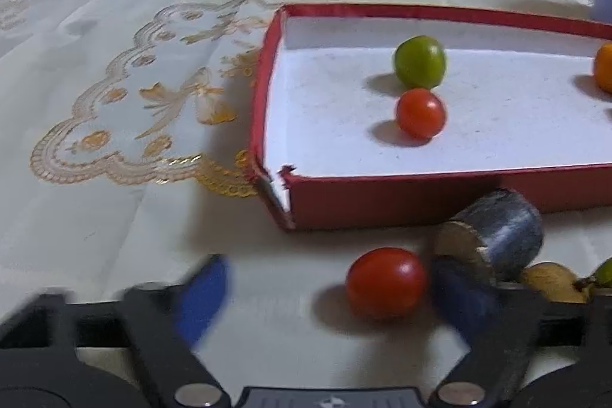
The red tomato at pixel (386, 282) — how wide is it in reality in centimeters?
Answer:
The width of the red tomato at pixel (386, 282) is 2.6 cm.
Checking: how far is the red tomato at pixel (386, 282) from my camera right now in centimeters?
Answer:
From where the picture was taken, the red tomato at pixel (386, 282) is about 13.8 cm away.
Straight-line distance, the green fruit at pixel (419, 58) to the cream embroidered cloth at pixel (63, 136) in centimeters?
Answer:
The vector from the green fruit at pixel (419, 58) to the cream embroidered cloth at pixel (63, 136) has a length of 22.1 cm.
